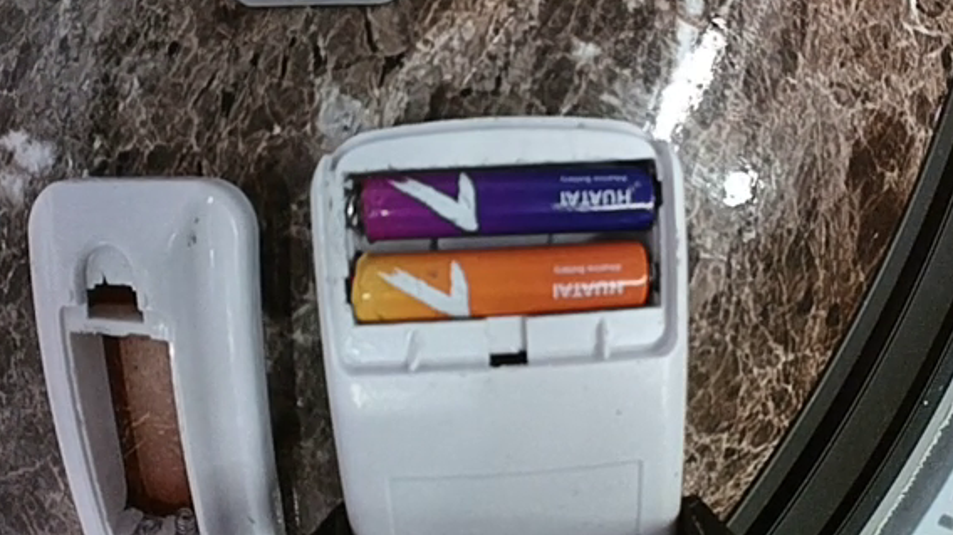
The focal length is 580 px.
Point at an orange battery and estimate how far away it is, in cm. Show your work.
Location: (606, 274)
Edge pixels: (352, 289), (649, 275)
Apparent span = √((649 − 352)² + (289 − 275)²) = 297 px
True span ≈ 4.2 cm
Depth = focal length × true span ÷ apparent span = 580 × 4.2 ÷ 297 = 8.2 cm
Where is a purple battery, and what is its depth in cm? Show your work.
Location: (549, 198)
Edge pixels: (358, 208), (654, 196)
Apparent span = √((654 − 358)² + (208 − 196)²) = 296 px
True span ≈ 4.2 cm
Depth = focal length × true span ÷ apparent span = 580 × 4.2 ÷ 296 = 8.2 cm
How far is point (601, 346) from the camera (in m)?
0.08
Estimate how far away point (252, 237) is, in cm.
9.7
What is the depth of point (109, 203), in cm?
8.5
